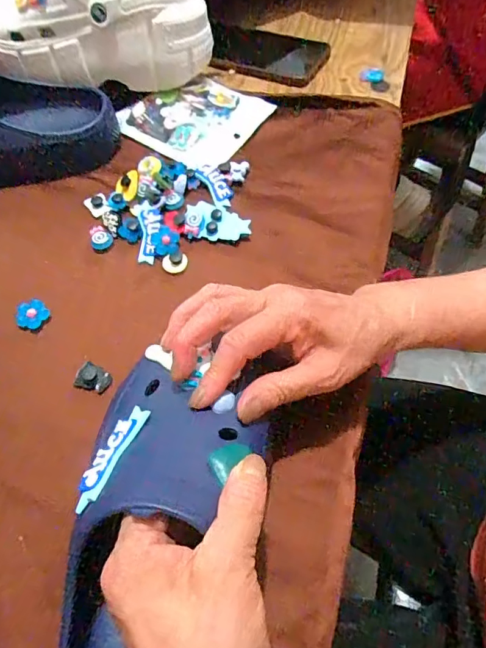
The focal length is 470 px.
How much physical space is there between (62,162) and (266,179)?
0.198 meters

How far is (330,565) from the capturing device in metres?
0.282

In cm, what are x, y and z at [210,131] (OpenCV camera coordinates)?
(-3.2, -19.2, 47.2)

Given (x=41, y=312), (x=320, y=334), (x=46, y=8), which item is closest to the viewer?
(x=320, y=334)

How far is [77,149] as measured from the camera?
45.4 cm

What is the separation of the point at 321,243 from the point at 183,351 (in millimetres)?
188

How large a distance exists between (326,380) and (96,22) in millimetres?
417

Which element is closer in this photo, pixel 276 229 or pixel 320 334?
pixel 320 334

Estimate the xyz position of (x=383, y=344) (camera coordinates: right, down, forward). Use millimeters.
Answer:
(87, 13, 292)

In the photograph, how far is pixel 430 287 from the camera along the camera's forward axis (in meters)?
0.332

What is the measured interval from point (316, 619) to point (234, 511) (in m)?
0.112

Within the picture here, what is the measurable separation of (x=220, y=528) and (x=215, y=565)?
1.5 centimetres

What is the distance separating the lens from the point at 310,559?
0.281 metres

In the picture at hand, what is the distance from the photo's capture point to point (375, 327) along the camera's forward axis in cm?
28.8

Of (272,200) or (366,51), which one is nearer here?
(272,200)

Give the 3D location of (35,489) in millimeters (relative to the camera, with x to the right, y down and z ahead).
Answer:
(-139, 111, 313)

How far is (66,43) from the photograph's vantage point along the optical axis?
47.4cm

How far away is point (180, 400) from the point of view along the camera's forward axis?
27.9cm

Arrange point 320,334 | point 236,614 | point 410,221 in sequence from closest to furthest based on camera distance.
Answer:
1. point 236,614
2. point 320,334
3. point 410,221

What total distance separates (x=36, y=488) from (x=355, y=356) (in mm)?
226

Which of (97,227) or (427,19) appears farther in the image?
(427,19)

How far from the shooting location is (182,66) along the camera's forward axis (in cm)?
47.5

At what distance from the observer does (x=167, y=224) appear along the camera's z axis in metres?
0.415
